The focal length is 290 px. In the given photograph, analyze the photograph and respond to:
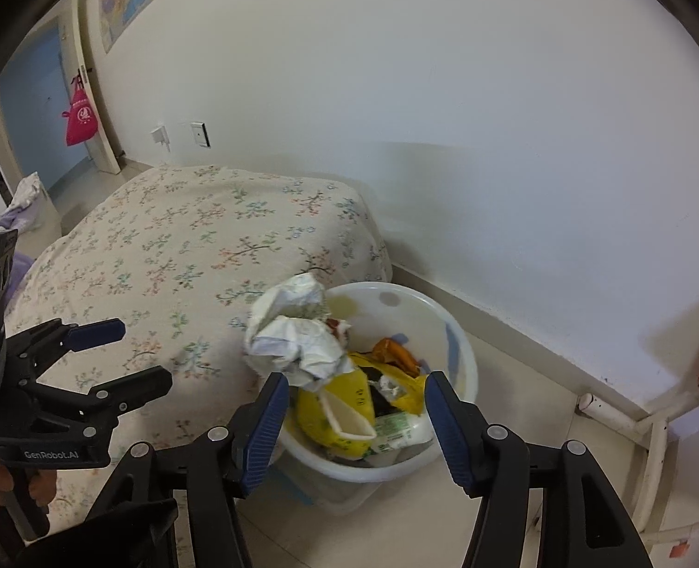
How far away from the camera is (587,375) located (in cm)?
41.1

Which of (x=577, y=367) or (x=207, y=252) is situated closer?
(x=207, y=252)

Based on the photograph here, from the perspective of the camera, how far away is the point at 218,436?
0.070 meters

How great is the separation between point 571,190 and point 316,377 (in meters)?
0.383

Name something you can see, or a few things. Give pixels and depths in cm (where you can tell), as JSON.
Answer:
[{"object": "white plastic trash bin", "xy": [462, 350], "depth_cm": 23.0}, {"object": "white wall", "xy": [449, 142], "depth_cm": 36.1}, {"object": "red bag", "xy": [80, 118]}, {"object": "orange wrapper", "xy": [395, 352], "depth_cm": 32.1}]

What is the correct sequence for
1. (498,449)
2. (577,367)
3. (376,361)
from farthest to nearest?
(577,367) → (376,361) → (498,449)

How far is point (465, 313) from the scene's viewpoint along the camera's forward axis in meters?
0.549

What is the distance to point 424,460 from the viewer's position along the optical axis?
0.173 metres

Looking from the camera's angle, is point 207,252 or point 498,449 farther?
point 207,252

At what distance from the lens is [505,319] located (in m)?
0.499

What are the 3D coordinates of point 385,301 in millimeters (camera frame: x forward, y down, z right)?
(293, 18, 37)

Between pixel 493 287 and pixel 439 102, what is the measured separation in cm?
33.2

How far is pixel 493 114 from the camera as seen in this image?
29.1cm

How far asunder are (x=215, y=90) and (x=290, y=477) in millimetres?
859

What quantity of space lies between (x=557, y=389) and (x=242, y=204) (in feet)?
2.282

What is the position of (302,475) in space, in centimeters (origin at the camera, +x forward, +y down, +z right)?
(31.8, 25.5, -6.5)

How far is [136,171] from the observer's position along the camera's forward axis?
1.419 m

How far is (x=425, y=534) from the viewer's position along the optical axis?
0.326 metres
